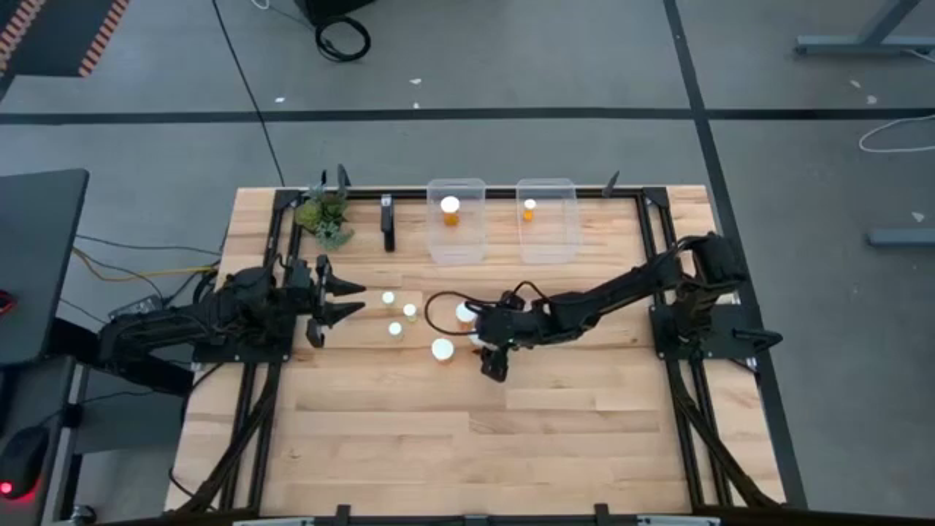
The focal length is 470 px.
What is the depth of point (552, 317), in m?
0.81
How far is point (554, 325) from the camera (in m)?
0.81
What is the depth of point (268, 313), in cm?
86.6
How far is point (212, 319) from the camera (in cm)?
84.7
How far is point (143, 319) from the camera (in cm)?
85.1
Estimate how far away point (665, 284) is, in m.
0.68
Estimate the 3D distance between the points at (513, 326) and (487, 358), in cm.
13.6
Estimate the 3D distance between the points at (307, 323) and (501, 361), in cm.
36.8
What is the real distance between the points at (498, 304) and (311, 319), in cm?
37.2
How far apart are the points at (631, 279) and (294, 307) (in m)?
0.60
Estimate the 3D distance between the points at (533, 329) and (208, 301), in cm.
60.2
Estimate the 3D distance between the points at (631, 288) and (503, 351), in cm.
30.3
